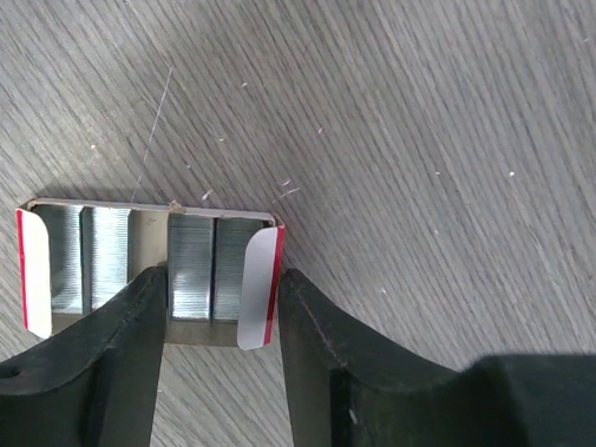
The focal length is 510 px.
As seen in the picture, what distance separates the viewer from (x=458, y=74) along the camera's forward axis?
0.455ft

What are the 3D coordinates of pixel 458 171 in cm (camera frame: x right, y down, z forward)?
(4.4, -1.5, 14.9)

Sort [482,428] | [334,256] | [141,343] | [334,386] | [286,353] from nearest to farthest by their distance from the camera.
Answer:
[482,428], [334,386], [141,343], [286,353], [334,256]

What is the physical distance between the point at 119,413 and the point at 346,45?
0.10m

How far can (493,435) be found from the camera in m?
0.04

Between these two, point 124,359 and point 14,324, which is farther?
point 14,324

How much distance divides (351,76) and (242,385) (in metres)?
0.10

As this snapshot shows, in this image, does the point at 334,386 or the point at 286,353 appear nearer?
the point at 334,386

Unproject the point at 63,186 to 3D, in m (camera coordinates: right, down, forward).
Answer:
(-0.065, -0.010, 0.133)

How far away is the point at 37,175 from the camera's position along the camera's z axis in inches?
5.16

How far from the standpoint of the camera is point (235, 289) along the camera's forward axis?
147 mm

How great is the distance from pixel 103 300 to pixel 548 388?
0.13 m

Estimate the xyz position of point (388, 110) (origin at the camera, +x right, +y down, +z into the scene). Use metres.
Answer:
(0.024, -0.030, 0.139)

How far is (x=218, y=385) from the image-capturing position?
0.17 m

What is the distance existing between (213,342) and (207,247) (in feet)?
0.10

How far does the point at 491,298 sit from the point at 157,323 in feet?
0.34

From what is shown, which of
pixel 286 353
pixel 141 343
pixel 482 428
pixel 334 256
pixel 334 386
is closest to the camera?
pixel 482 428

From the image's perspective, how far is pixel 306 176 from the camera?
0.14 meters

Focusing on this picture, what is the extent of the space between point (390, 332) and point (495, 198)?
0.168 feet

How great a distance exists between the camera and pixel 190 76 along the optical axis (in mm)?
128

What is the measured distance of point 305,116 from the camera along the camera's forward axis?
0.14 metres

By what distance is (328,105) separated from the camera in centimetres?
13.6

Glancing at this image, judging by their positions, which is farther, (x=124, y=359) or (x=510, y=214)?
(x=510, y=214)
